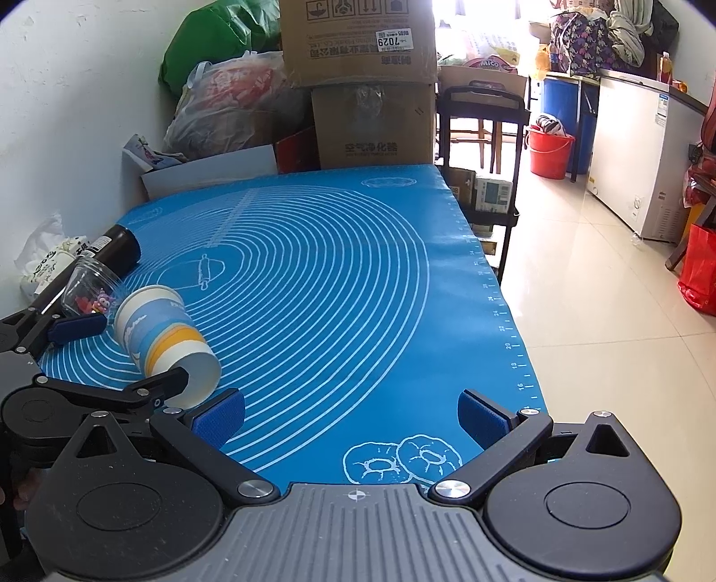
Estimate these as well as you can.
**Question:** depth from camera for pixel [381, 310]
A rough figure will do. Reply in plain English.
**Answer:** The camera sees pixel [381, 310] at a depth of 28 centimetres.

**Question:** depth of pixel [611, 376]
A rough figure will do. Reply in plain English.
**Answer:** Along the camera's viewing axis, pixel [611, 376] is 69 centimetres out.

**Question:** If I'm looking through this camera, how far away is pixel [548, 70]? A rough figure will do. Reply in plain English.
**Answer:** The range from the camera to pixel [548, 70] is 147 centimetres.

**Question:** I want to know how far pixel [499, 60] is from the camera. A rough figure will do. Reply in plain English.
**Answer:** The camera depth at pixel [499, 60] is 51 centimetres.

**Question:** Can you tell how far pixel [477, 348] is from the camera? A rough figure will do. Reply in plain English.
**Answer:** Along the camera's viewing axis, pixel [477, 348] is 24 centimetres out.

**Question:** Find which of pixel [167, 486] and pixel [359, 255] lies farther from the camera. Reply in plain English.
**Answer:** Out of pixel [167, 486] and pixel [359, 255], the one further from the camera is pixel [359, 255].

**Question:** Checking: how far is pixel [477, 348] from pixel [499, 60]? A rough figure will do. Reply in plain English.
**Answer:** Measured in 3D, the distance from pixel [477, 348] to pixel [499, 60] is 66 centimetres.

**Question:** What's the as-the-crow-flies distance from pixel [548, 70] to pixel [381, 310]? A rough figure will do. Reply in plain English.
**Answer:** The vector from pixel [548, 70] to pixel [381, 310] has a length of 230 centimetres.

